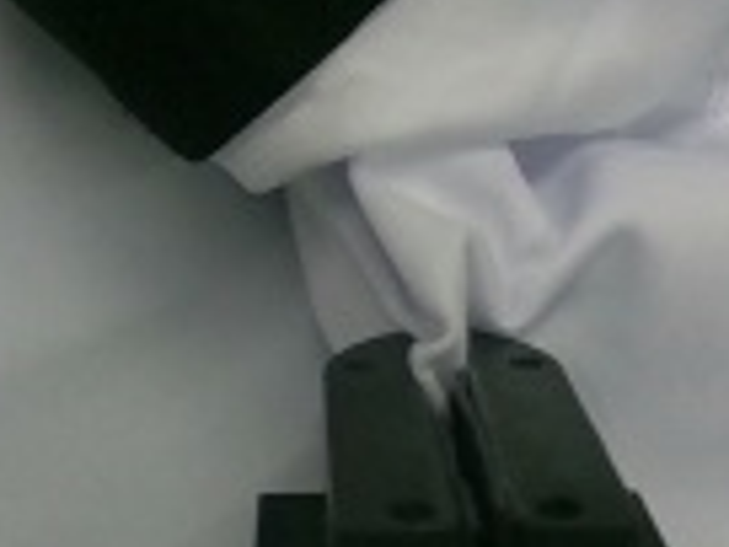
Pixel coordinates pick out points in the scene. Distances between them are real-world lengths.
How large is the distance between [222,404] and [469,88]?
0.150 feet

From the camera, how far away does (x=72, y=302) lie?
11.7cm

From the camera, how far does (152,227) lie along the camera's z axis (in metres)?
0.123

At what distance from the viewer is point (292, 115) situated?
0.284 ft

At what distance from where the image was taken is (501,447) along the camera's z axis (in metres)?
0.082

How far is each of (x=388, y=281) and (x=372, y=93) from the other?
1.7cm

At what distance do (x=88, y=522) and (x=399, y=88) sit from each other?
0.053 meters

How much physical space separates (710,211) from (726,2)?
0.059 ft

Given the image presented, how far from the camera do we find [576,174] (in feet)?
0.332

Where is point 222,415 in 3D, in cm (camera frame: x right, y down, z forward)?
(-1.5, 1.5, 11.8)

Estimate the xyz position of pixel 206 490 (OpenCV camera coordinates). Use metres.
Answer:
(-0.016, 0.022, 0.115)

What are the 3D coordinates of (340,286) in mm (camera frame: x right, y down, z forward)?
(-2, 1, 115)

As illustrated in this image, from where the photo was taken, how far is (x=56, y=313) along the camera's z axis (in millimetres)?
116

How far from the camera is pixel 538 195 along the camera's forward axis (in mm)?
102

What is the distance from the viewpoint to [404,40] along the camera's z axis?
8.7 cm

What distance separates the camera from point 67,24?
0.346ft
